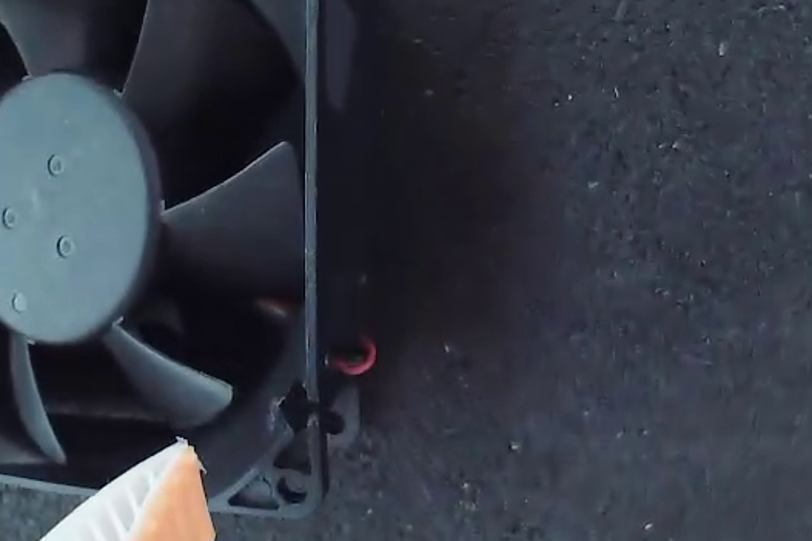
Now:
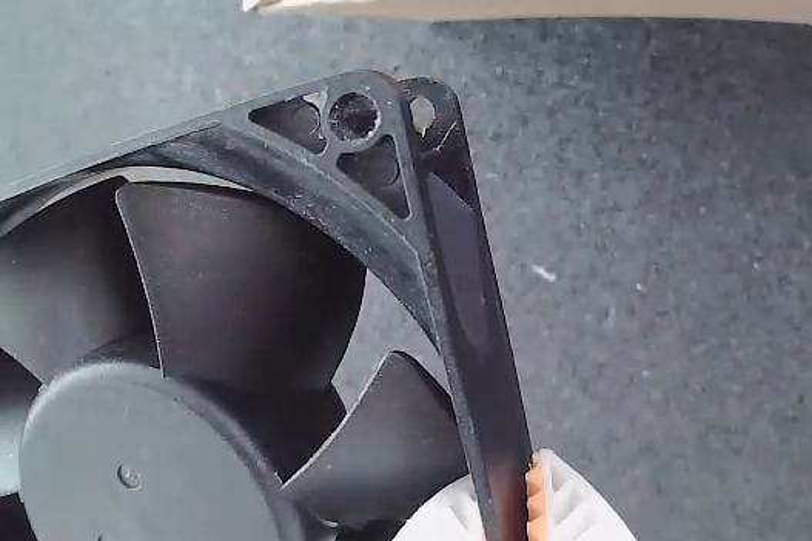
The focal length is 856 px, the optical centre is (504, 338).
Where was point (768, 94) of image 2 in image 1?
out of view
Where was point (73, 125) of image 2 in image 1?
out of view
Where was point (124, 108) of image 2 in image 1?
out of view
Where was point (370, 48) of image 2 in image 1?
out of view
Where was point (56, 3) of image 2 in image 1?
out of view
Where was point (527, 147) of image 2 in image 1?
out of view
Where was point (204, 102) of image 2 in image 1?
out of view
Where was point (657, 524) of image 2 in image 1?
out of view
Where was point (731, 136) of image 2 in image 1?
out of view
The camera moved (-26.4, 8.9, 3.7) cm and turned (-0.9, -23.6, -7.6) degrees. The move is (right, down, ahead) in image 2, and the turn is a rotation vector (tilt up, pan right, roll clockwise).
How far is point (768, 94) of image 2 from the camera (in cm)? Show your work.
Same point in image 1: out of view, so can't triangulate
Depth ~ 23.1 cm
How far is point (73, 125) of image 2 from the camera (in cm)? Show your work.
Same point in image 1: out of view, so can't triangulate
Depth ~ 37.9 cm
